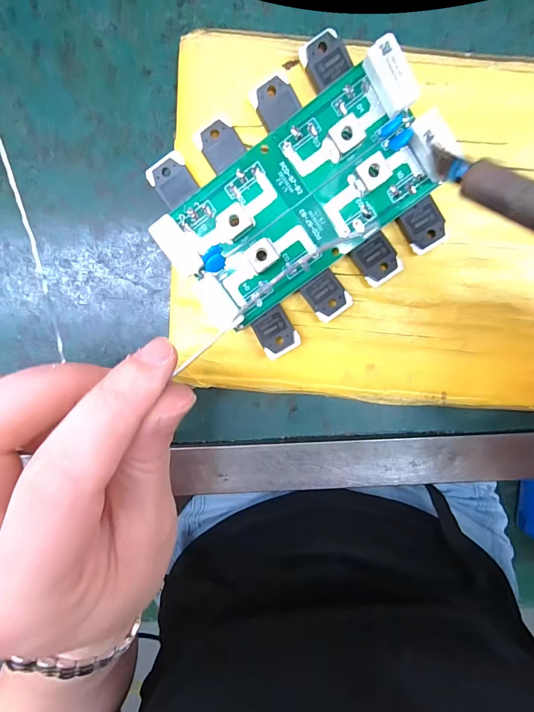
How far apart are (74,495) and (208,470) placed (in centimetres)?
9.6

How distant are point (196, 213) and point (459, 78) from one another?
0.116 metres

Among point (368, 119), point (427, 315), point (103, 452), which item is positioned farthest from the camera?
point (427, 315)

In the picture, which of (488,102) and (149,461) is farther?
(488,102)

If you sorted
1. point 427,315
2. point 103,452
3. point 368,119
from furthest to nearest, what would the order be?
point 427,315 → point 368,119 → point 103,452

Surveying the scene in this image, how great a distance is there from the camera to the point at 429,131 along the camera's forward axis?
13.2cm

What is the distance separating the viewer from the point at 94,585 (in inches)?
4.28

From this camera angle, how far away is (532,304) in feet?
0.523

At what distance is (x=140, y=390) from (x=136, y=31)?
15.8 centimetres

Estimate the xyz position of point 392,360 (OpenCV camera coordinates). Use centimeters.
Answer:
(5.6, 0.2, 16.5)

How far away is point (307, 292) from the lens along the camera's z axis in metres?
0.154

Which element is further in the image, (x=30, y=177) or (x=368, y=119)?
(x=30, y=177)

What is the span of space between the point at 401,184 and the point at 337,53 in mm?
53

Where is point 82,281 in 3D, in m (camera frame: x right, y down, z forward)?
(-0.086, -0.035, 0.172)

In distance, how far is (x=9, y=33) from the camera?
155 mm

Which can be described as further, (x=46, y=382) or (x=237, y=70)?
(x=237, y=70)

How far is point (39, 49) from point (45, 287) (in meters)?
0.099

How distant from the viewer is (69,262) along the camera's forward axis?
17.0 cm

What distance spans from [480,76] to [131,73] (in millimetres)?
143

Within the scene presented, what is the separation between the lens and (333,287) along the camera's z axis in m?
0.152

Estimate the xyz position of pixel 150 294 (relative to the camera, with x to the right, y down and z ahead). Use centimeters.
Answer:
(-5.5, -2.9, 17.4)

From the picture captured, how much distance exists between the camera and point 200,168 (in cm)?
15.2

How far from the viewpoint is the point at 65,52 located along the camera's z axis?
157 mm
